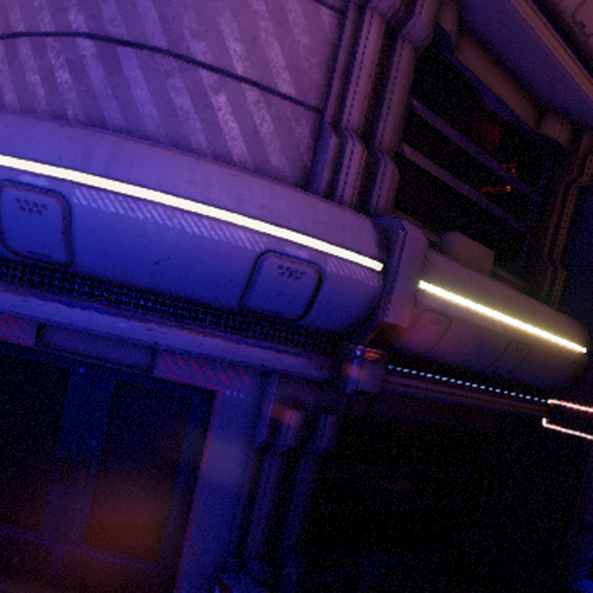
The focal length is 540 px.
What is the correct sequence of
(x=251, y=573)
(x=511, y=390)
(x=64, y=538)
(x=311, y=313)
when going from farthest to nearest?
(x=511, y=390)
(x=64, y=538)
(x=251, y=573)
(x=311, y=313)

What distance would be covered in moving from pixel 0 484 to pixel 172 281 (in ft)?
11.6

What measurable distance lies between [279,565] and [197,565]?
0.94 m

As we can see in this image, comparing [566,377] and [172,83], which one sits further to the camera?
[566,377]

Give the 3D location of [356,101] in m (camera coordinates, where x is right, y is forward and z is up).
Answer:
(0.65, 5.99, 1.95)

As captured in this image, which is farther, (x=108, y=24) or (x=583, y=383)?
(x=583, y=383)

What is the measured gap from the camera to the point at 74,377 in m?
6.06

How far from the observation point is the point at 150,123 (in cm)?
552

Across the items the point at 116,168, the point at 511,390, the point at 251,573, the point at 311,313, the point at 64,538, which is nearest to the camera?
the point at 116,168

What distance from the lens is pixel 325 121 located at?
19.4 ft

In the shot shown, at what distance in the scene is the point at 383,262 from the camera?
17.4ft

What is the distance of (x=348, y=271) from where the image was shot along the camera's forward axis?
5021 millimetres

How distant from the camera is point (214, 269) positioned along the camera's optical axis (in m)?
4.65

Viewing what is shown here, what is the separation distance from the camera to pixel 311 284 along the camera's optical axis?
4.90 m

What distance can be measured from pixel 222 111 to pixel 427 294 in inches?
108

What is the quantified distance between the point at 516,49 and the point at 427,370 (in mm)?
4391

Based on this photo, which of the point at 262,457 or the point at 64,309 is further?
the point at 262,457

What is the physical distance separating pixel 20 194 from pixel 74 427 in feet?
8.84

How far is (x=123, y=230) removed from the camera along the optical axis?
14.8 feet

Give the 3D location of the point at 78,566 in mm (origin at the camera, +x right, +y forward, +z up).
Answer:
(-2488, 5811, -3092)

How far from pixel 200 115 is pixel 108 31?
111 cm

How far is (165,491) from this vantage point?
583 cm

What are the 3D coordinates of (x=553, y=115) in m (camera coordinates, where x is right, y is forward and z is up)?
(4.01, 8.76, 2.72)
